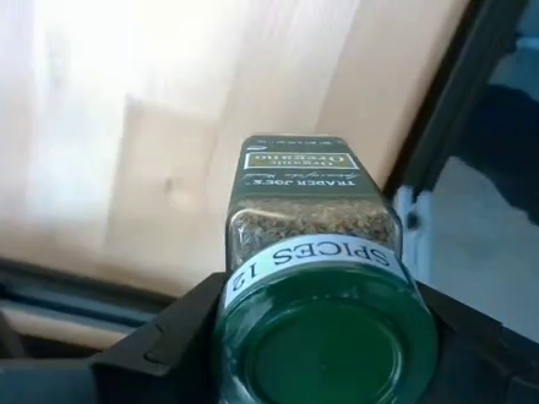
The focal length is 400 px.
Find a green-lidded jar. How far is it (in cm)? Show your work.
Position in the image: (326, 334)
Edges: (227, 285), (417, 290)
Span in the image = √((417 − 227)² + (290 − 285)²) = 190 px
Actual span ≈ 3.6 cm
Distance = focal length × actual span / span in the image = 400 × 3.6 / 190 = 7.6 cm
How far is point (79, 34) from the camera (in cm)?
18.4
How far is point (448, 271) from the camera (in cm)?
25.0
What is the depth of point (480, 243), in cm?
24.4
